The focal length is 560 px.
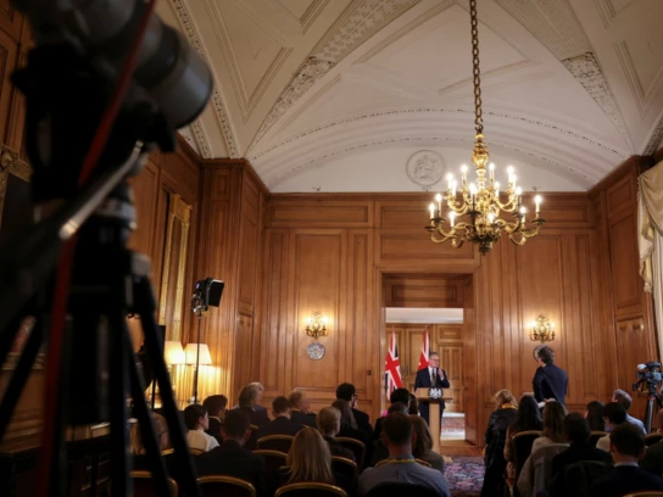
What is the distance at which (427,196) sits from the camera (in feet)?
31.8

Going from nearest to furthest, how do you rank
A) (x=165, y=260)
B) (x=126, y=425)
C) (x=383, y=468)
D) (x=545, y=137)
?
(x=126, y=425) → (x=383, y=468) → (x=165, y=260) → (x=545, y=137)

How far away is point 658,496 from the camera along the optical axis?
2.30 m

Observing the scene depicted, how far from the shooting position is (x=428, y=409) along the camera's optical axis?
9099 mm

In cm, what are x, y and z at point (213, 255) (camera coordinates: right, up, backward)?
(-171, -10, -825)

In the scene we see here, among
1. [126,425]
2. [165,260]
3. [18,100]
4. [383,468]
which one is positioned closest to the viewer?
[126,425]

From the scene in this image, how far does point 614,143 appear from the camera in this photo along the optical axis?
319 inches

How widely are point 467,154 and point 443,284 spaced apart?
242cm

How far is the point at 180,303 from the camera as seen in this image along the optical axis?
24.9ft

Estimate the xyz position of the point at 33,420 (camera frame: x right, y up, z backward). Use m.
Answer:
(-2.34, -1.35, -4.47)

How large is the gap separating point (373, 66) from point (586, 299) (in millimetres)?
5160

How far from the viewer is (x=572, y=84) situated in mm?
7450

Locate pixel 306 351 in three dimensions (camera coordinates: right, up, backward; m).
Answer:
(-0.42, -1.72, -9.41)

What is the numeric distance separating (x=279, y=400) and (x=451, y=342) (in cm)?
1341

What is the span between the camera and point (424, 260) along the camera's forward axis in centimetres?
958

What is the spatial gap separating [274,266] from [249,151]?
2.17m

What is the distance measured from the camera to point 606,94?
24.3 ft

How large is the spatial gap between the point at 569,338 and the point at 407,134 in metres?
4.26

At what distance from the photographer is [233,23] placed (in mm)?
6474

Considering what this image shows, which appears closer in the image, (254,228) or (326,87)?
(326,87)

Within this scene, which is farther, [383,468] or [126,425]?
[383,468]

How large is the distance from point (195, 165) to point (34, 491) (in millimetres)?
8175

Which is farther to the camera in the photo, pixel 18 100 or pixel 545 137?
pixel 545 137
